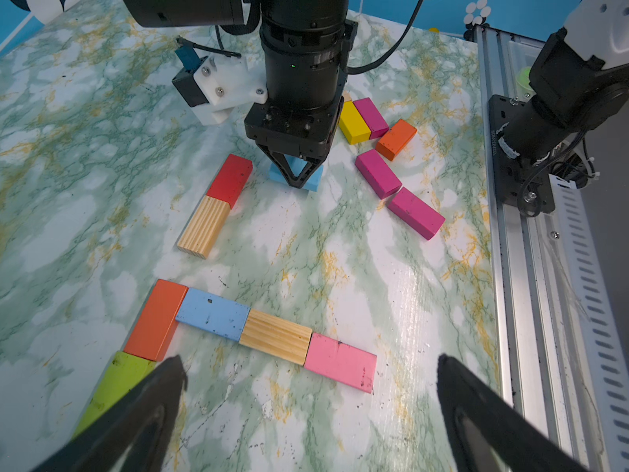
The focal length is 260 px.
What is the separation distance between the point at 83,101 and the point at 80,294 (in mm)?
257

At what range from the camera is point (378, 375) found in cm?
25.0

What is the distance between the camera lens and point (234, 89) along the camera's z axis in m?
0.225

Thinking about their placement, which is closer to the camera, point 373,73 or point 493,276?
point 493,276

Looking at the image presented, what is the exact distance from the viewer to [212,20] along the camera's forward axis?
0.143 metres

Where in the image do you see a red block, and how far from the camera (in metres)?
(229,179), 0.298 metres

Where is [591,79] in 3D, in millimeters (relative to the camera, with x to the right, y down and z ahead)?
(273, -145, 263)

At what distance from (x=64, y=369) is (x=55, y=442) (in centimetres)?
4.7

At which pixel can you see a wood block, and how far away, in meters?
(204, 226), 0.270 meters

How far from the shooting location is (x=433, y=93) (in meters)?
0.431

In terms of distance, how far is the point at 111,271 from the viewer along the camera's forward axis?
25.4 centimetres

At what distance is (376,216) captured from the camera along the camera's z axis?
0.318 m

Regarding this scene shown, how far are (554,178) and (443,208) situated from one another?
188mm

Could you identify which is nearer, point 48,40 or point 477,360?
point 477,360

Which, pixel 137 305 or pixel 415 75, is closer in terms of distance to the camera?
pixel 137 305

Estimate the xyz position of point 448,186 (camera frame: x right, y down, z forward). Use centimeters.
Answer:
(17.5, -6.2, 35.2)

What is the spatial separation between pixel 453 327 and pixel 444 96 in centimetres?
34.5

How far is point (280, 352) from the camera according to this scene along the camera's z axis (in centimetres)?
23.4

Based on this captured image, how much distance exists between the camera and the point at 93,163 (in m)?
0.300
